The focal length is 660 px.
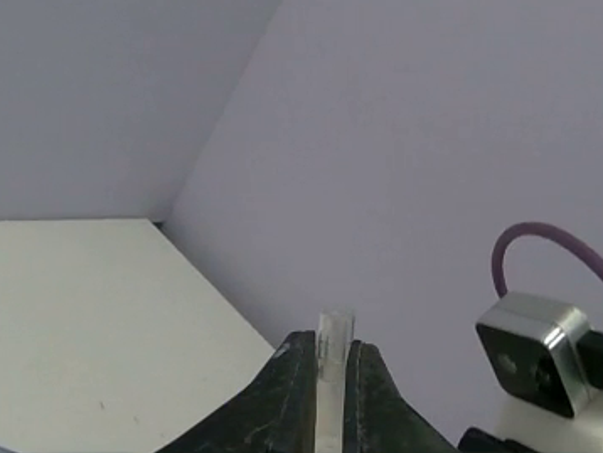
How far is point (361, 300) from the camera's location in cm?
86.4

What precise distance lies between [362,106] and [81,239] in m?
0.402

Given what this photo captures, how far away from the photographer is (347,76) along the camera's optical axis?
86.9cm

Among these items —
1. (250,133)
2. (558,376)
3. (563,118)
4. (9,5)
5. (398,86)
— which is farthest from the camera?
(250,133)

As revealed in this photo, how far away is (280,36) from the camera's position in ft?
3.038

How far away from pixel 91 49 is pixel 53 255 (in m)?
0.247

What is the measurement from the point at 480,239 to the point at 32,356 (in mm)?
502

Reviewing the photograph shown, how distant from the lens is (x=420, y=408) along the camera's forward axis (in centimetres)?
81.8

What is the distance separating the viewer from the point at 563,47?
0.718 metres

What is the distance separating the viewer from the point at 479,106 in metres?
0.773

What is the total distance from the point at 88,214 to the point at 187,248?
0.160 metres

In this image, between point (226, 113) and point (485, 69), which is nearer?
point (485, 69)

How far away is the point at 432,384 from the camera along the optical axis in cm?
81.0

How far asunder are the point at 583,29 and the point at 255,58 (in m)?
0.441

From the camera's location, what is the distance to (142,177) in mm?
959

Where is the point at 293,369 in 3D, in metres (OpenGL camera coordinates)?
(-0.001, -0.026, -0.120)

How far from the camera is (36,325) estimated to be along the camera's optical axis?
2.317 feet

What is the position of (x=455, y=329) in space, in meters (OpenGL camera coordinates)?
(0.189, -0.126, -0.792)

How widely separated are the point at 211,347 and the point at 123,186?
10.61 inches

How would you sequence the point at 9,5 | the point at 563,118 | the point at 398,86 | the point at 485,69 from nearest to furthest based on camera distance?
1. the point at 9,5
2. the point at 563,118
3. the point at 485,69
4. the point at 398,86

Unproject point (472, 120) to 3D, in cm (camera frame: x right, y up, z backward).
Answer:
(20.2, 12.5, -77.7)

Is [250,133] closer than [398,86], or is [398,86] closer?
[398,86]

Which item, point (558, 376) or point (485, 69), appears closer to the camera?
point (558, 376)
